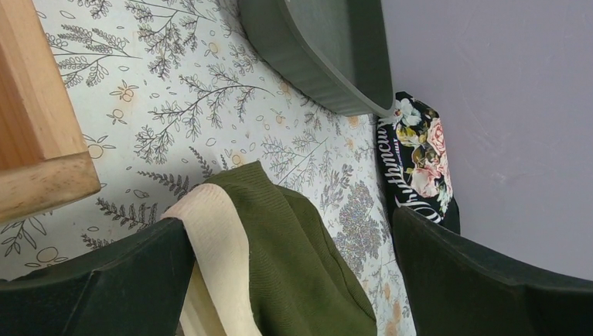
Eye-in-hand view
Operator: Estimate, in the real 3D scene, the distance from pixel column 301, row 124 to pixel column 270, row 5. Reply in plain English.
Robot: Between pixel column 301, row 124 and pixel column 270, row 5, the distance is 124 mm.
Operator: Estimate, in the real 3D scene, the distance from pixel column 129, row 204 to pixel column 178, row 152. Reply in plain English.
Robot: Between pixel column 129, row 204 and pixel column 178, row 152, the distance is 49 mm.
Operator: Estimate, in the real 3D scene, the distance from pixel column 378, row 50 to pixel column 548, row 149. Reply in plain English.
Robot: Between pixel column 378, row 50 and pixel column 548, row 149, the distance is 332 mm.
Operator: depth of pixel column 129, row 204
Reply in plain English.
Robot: From the viewpoint of this photo, pixel column 129, row 204 is 189 mm away.
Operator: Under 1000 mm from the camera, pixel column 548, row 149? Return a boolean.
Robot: True
